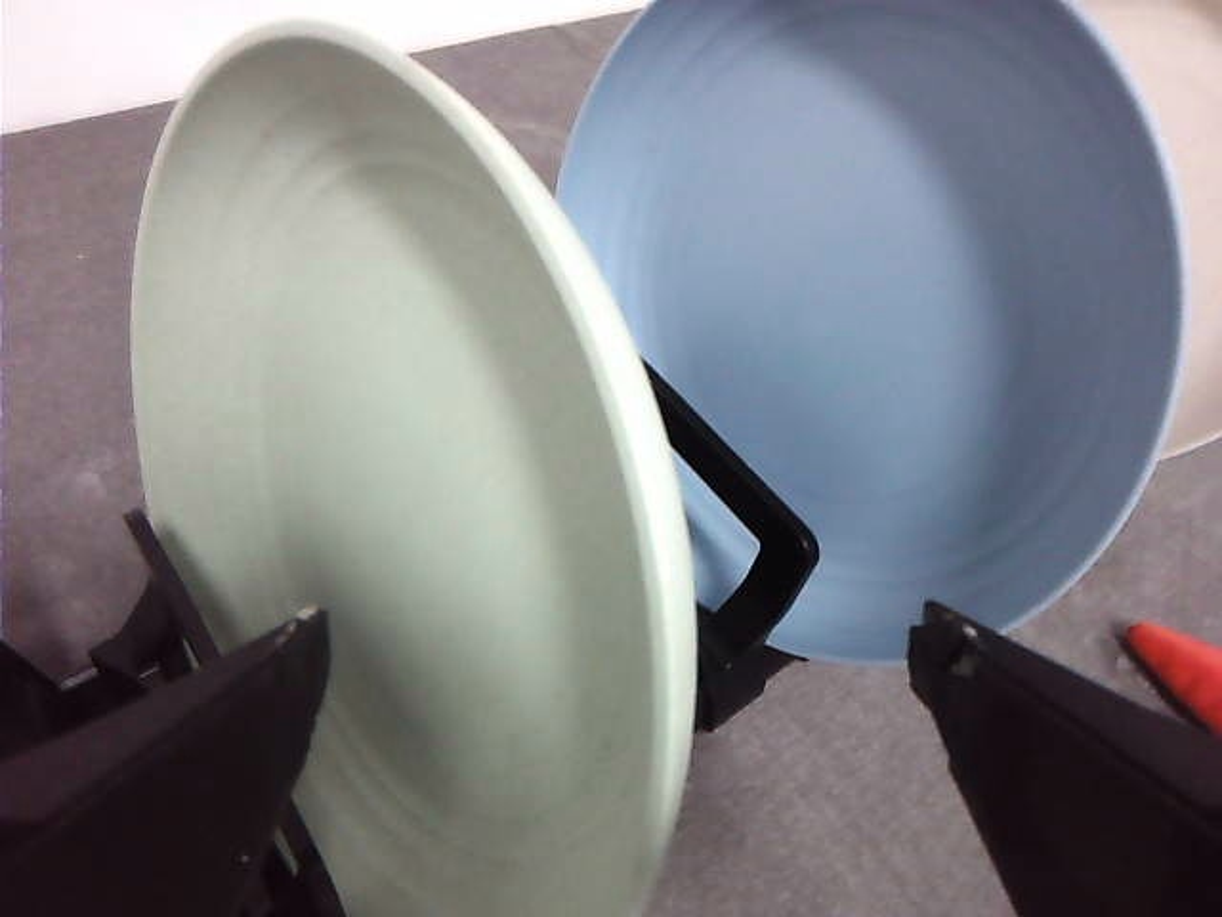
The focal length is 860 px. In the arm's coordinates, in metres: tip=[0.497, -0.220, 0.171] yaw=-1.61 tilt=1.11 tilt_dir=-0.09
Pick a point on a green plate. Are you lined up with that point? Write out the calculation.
Green plate: pixel (384, 497)
Spot straight below the gripper: (624, 635)
Error right in the image ≈ -0.052 m
Error up in the image ≈ 0.060 m
Image right, in the arm's axes = (cos(yaw), sin(yaw)) = (cos(-1.61), sin(-1.61)) = (-0.039, -0.999)
Image up, in the arm's axes = (-sin(yaw), cos(yaw)) = (0.999, -0.039)
Move = error right × image right + error up × image up = -0.052 × (-0.039, -0.999) + 0.060 × (0.999, -0.039) = (0.062, 0.050) m
New position = tip + move = (0.497, -0.220) + (0.062, 0.050) = (0.559, -0.170) m
Distance to move = √(0.062² + 0.050²) = 0.080 m
Lined up (within 0.02 m)? 0.080 ≥ 0.02, so no
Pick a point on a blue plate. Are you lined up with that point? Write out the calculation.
Blue plate: pixel (898, 287)
Spot straight below the gripper: (624, 635)
Error right in the image ≈ 0.082 m
Error up in the image ≈ 0.135 m
Image right, in the arm's axes = (cos(yaw), sin(yaw)) = (cos(-1.61), sin(-1.61)) = (-0.039, -0.999)
Image up, in the arm's axes = (-sin(yaw), cos(yaw)) = (0.999, -0.039)
Move = error right × image right + error up × image up = 0.082 × (-0.039, -0.999) + 0.135 × (0.999, -0.039) = (0.132, -0.087) m
New position = tip + move = (0.497, -0.220) + (0.132, -0.087) = (0.629, -0.307) m
Distance to move = √(0.132² + (-0.087)²) = 0.158 m
Lined up (within 0.02 m)? 0.158 ≥ 0.02, so no
